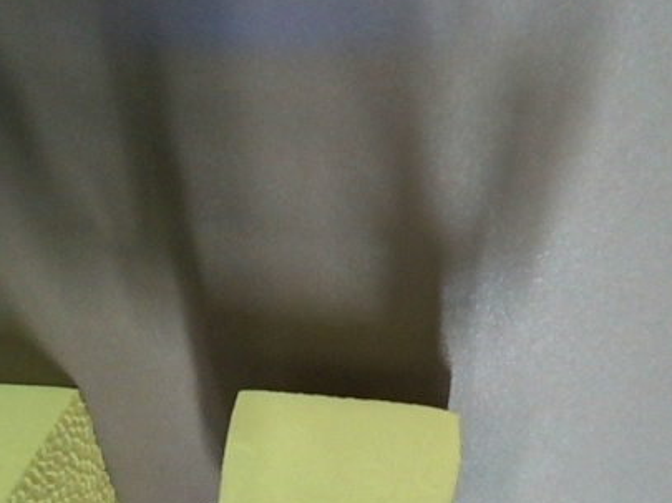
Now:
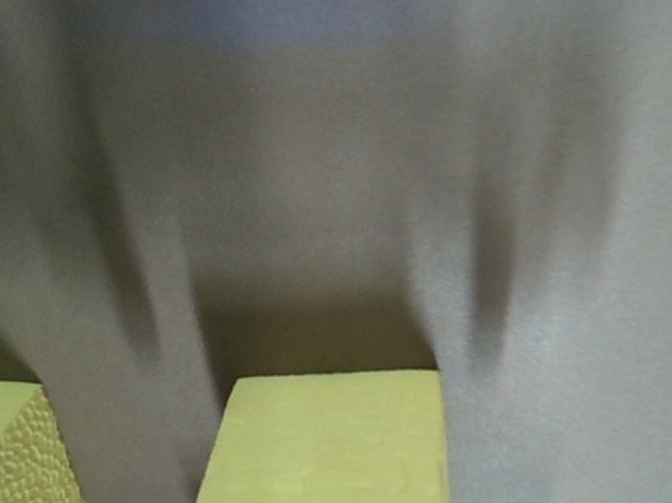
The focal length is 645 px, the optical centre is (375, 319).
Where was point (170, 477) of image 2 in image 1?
[207, 479]
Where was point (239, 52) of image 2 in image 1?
[294, 52]
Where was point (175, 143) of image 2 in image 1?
[222, 147]
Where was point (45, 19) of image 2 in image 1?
[86, 16]
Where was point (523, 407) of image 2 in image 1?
[572, 411]
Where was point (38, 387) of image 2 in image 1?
[75, 392]
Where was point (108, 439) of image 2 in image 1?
[145, 442]
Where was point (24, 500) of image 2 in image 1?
out of view
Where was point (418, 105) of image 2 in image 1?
[482, 108]
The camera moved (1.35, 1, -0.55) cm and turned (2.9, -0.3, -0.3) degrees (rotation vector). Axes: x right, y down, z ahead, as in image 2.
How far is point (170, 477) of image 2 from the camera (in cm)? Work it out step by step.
Match in image 1: (207, 479)
Lens distortion: small
Without the rotation = (207, 479) rotated by (-2.9, 0.3, 0.3) degrees = (207, 513)
Disparity in x = 207 - 170 = 37 px
Pixels from centre = 207 - 375 = -168 px
Depth = (focal length * move right - pixels from centre * move ahead) / disparity = (645 * 1.35 - (-168) * (-0.55)) / 37 = (870.75 - 92.4) / 37 = 778.35 / 37 = 21.0 cm
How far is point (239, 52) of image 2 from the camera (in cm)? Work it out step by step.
Match in image 1: (294, 52)
Lens distortion: small
Without the rotation = (294, 52) rotated by (-2.9, 0.3, 0.3) degrees = (300, 89)
Disparity in x = 300 - 239 = 61 px
Pixels from centre = 300 - 375 = -75 px
Depth = (focal length * move right - pixels from centre * move ahead) / disparity = (645 * 1.35 - (-75) * (-0.55)) / 61 = (870.75 - 41.25) / 61 = 829.5 / 61 = 13.6 cm
